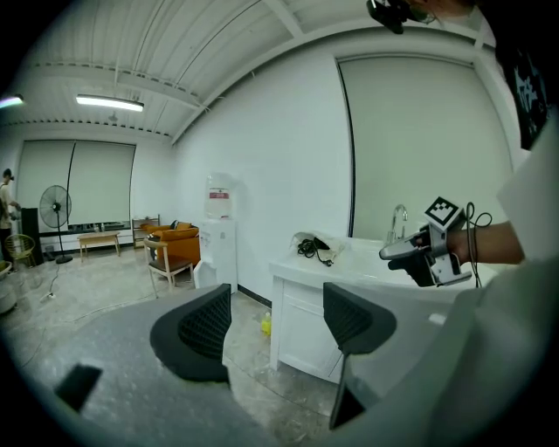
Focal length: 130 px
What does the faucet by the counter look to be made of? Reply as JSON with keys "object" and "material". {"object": "faucet", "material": "metal"}
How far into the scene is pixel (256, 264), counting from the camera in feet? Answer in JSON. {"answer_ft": 4.0}
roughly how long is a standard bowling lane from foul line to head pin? It's about 60 feet, or roughly 18.3 metres.
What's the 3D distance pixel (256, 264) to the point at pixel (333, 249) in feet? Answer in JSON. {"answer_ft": 2.8}
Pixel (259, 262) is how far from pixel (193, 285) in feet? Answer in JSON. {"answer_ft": 3.2}
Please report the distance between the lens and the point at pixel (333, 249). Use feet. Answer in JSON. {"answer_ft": 1.9}
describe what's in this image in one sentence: A fisheye view of a white-walled room with a counter and sink on the right, a water dispenser, an orange-brown chair and a standing fan further back, with black gripper fingers in front and someone's arm holding a device at the right.
